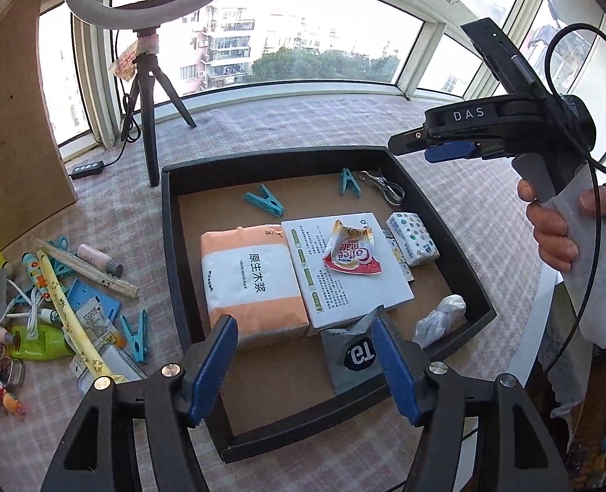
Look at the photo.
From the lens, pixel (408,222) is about 32.7 cm away.
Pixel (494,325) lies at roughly 30.4 cm from the camera.
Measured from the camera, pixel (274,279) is 22.0 cm away.
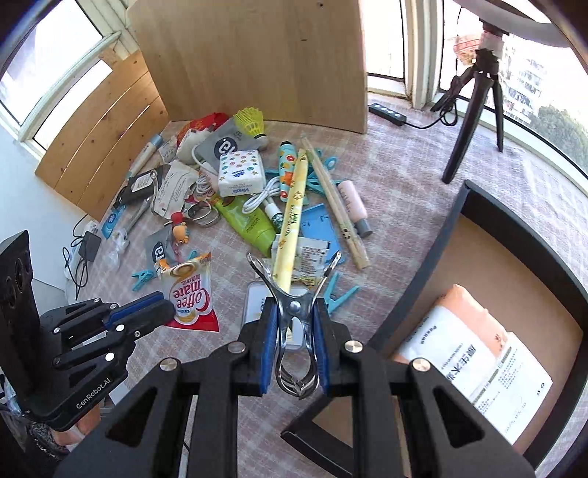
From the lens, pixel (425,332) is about 15.4 cm away.
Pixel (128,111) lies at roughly 40.9 cm from the camera.
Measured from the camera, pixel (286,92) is 30.5 cm away.
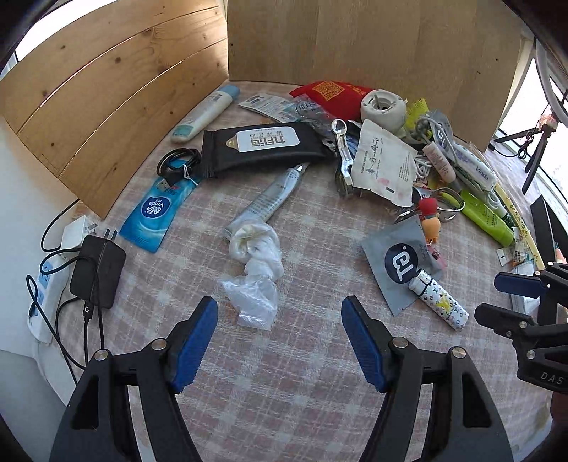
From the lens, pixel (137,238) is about 19.6 cm away.
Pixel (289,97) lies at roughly 30.6 cm from the camera.
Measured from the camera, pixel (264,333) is 16.2 cm away.
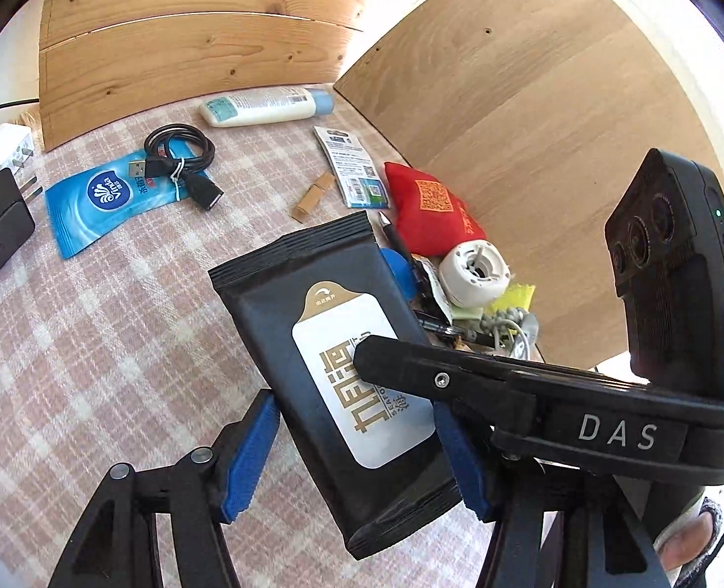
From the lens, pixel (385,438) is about 11.0 cm away.
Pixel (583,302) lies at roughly 32.4 cm from the camera.
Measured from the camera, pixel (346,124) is 32.1 cm away.
